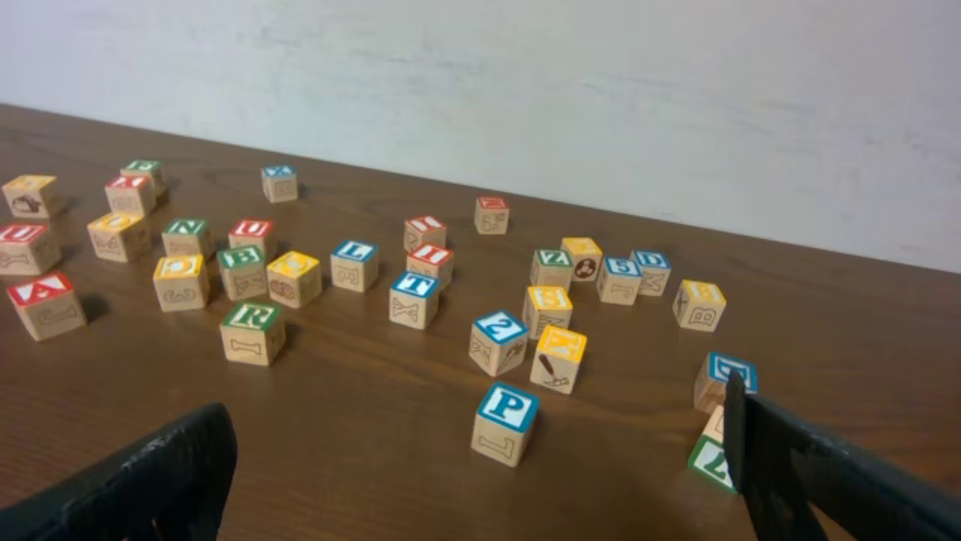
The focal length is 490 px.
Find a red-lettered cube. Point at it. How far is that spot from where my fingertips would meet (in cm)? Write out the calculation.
Where the fingertips would meet: pixel (475, 447), depth ~ 9.5 cm
Red-lettered cube: pixel (45, 298), depth ~ 31.6 cm
Forward = object depth - fingertip depth = 31.6 - 9.5 = 22.1 cm
Right of the fingertips ~ -28.2 cm
Down from the fingertips ~ -1.5 cm
Total distance = sqrt(forward**2 + right**2 + down**2) = sqrt(22.1**2 + (-28.2)**2 + (-1.5)**2) = 35.9 cm
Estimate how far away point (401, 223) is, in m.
0.522
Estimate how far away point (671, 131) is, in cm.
55.3
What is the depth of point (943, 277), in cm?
55.3
